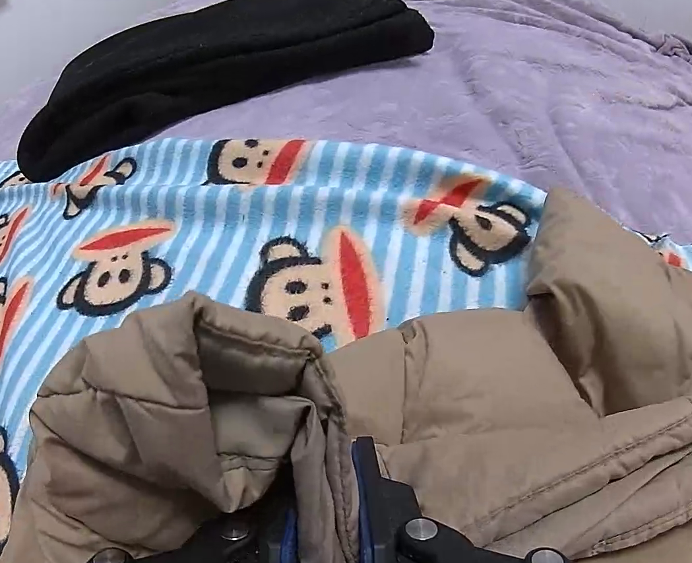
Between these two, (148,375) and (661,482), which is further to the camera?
(661,482)

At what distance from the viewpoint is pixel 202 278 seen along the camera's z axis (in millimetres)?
216

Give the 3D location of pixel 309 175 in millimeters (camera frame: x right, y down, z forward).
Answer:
(-23, -68, 251)

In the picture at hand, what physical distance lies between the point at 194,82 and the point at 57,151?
0.145 m

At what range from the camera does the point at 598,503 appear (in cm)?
9.6

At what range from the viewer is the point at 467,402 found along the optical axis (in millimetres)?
129

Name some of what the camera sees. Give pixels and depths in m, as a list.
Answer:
- monkey-print blanket [16, 265]: 0.225 m
- tan puffer jacket [557, 397]: 0.131 m
- folded black garment [221, 67]: 0.340 m

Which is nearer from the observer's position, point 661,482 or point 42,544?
point 42,544

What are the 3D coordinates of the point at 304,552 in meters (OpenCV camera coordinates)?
(-0.009, 0.059, 0.075)

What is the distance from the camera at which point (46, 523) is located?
7.2 cm

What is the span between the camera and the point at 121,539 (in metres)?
0.072

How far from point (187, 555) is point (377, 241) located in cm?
18.6

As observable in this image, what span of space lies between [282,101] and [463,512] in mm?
370

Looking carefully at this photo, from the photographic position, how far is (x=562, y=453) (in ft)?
0.345

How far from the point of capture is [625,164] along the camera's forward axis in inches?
12.66

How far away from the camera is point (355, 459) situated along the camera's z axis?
91mm
